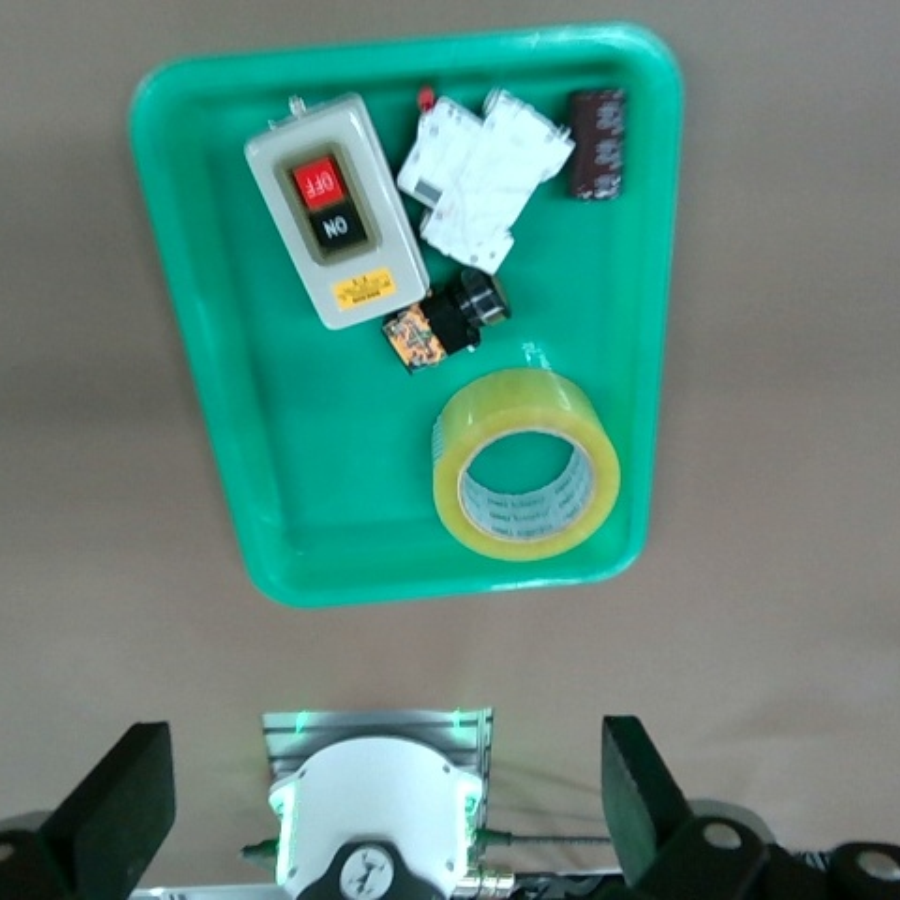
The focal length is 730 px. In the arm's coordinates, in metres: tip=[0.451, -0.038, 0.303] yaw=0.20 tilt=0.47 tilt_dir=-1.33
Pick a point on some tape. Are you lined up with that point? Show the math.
Tape: at (540, 524)
Going straight down, the gripper lands at: (402, 311)
Error right in the picture: about 0.082 m
Error up in the picture: about -0.141 m
Picture right, in the arm's axes = (cos(yaw), sin(yaw)) = (cos(0.20), sin(0.20)) = (0.980, 0.199)
Picture up, in the arm's axes = (-sin(yaw), cos(yaw)) = (-0.199, 0.980)
Move = error right * picture right + error up * picture up = 0.082 * (0.980, 0.199) + (-0.141) * (-0.199, 0.980) = (0.108, -0.122) m
New position = tip + move = (0.451, -0.038) + (0.108, -0.122) = (0.559, -0.160) m
Distance to move = sqrt(0.108^2 + (-0.122)^2) = 0.163 m
Lined up (within 0.02 m)? 0.163 >= 0.02, so no
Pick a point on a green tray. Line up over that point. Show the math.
Green tray: at (321, 420)
Going straight down, the gripper lands at: (402, 311)
Error right in the picture: about -0.054 m
Error up in the picture: about -0.081 m
Picture right, in the arm's axes = (cos(yaw), sin(yaw)) = (cos(0.20), sin(0.20)) = (0.980, 0.199)
Picture up, in the arm's axes = (-sin(yaw), cos(yaw)) = (-0.199, 0.980)
Move = error right * picture right + error up * picture up = -0.054 * (0.980, 0.199) + (-0.081) * (-0.199, 0.980) = (-0.037, -0.090) m
New position = tip + move = (0.451, -0.038) + (-0.037, -0.090) = (0.414, -0.128) m
Distance to move = sqrt((-0.037)^2 + (-0.090)^2) = 0.097 m
Lined up before the move (within 0.02 m)? 0.097 >= 0.02, so no
